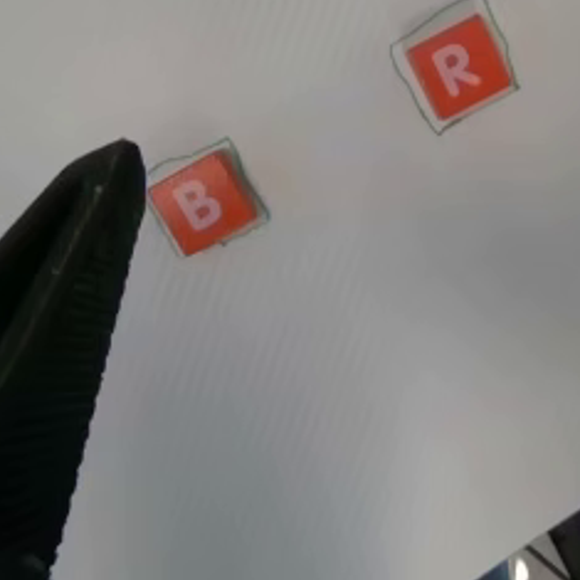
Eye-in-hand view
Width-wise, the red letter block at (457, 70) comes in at 3.2 cm.
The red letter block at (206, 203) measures 3.3 cm across.
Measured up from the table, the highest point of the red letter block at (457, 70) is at 1.6 cm.
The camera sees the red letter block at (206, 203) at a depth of 29.3 cm.
